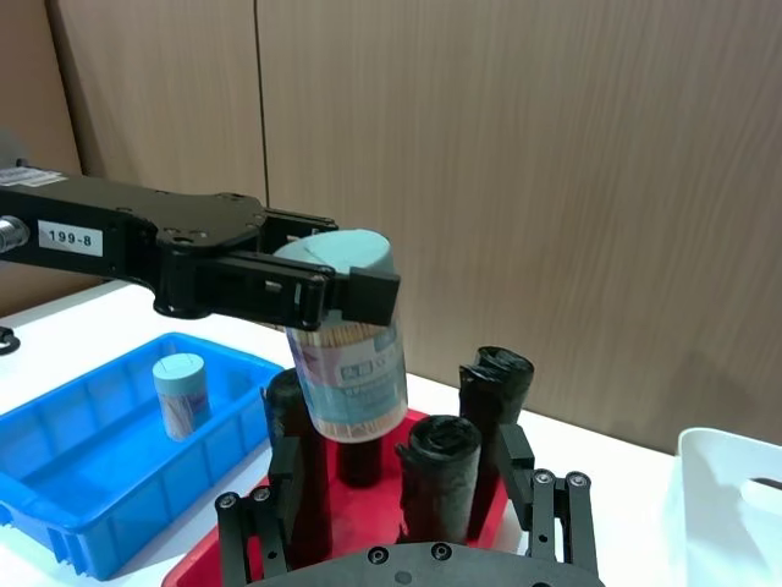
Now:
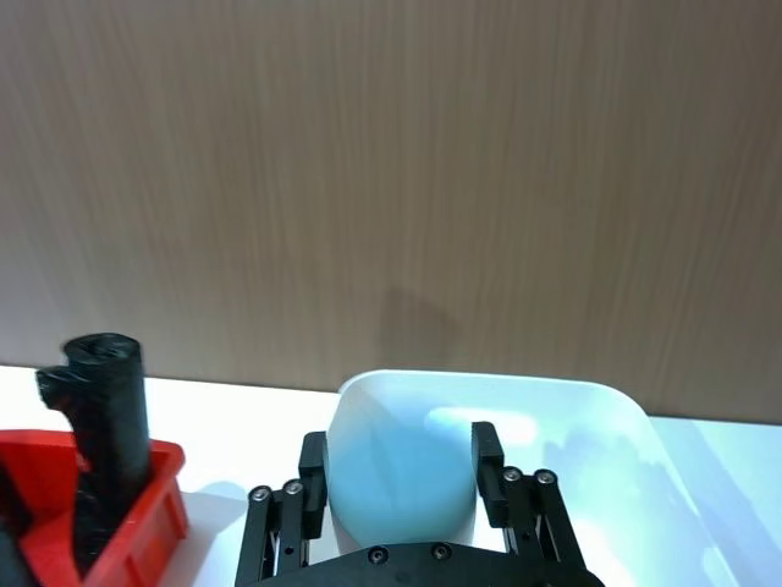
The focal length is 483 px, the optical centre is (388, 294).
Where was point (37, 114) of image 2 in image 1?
[423, 165]
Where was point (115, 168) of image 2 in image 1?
[470, 212]
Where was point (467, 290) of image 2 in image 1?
[778, 370]
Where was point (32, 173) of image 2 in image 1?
[401, 207]
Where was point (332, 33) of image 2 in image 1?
[708, 133]
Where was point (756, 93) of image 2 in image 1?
out of view
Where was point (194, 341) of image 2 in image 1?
hidden
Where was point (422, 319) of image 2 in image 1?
[717, 386]
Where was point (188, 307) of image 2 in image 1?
[491, 331]
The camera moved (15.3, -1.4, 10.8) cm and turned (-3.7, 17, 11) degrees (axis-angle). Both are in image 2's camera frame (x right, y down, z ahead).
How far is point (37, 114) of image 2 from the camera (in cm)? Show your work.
Match in image 1: (423, 165)
Lens distortion: small
Without the rotation = (423, 165) rotated by (3.7, -17, -11) degrees = (248, 136)
Disparity in x = 248 - 37 = 211 px
Pixels from centre = 248 - 388 = -140 px
Depth = (focal length · move right - pixels from centre · move ahead) / disparity = (483 · 15.3 - (-140) · 10.8) / 211 = (7389.9 - (-1512)) / 211 = 8901.9 / 211 = 42.2 cm
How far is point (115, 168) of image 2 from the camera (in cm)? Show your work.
Match in image 1: (470, 212)
Lens distortion: small
Without the rotation = (470, 212) rotated by (3.7, -17, -11) degrees = (306, 179)
Disparity in x = 306 - 115 = 191 px
Pixels from centre = 306 - 388 = -82 px
Depth = (focal length · move right - pixels from centre · move ahead) / disparity = (483 · 15.3 - (-82) · 10.8) / 191 = (7389.9 - (-885.6)) / 191 = 8275.5 / 191 = 43.3 cm
